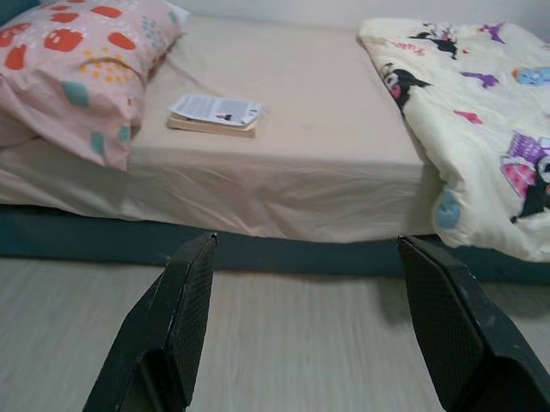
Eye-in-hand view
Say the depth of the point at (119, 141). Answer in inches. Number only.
26.9
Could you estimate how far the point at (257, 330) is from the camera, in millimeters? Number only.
900
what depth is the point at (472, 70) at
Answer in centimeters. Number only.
103.3
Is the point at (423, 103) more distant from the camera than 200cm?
no
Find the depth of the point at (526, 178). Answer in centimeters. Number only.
70.1
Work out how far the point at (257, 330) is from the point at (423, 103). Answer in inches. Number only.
27.4
